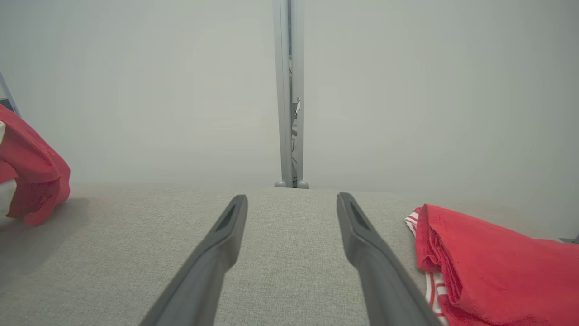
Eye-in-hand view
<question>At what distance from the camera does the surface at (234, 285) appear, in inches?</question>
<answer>roughly 8.8 in</answer>
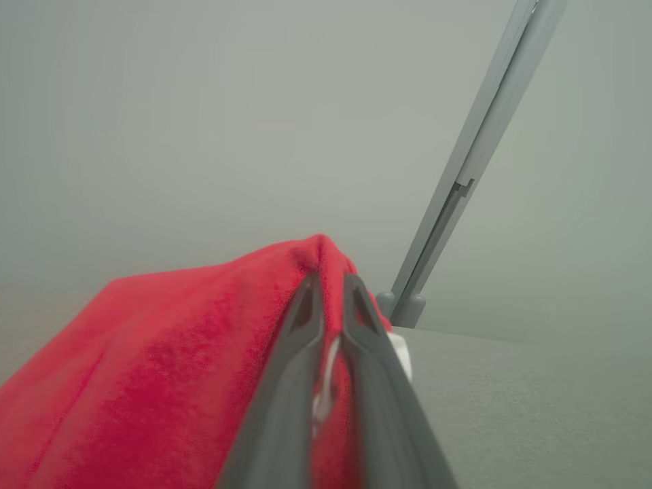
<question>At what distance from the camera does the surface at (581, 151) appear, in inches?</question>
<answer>roughly 22.0 in</answer>
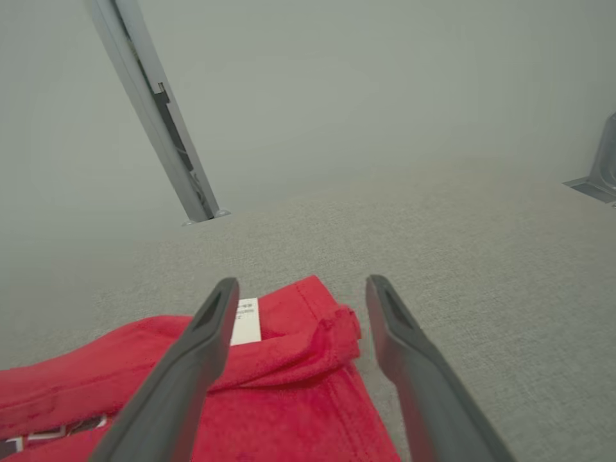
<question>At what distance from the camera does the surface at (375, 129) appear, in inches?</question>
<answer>roughly 25.8 in</answer>
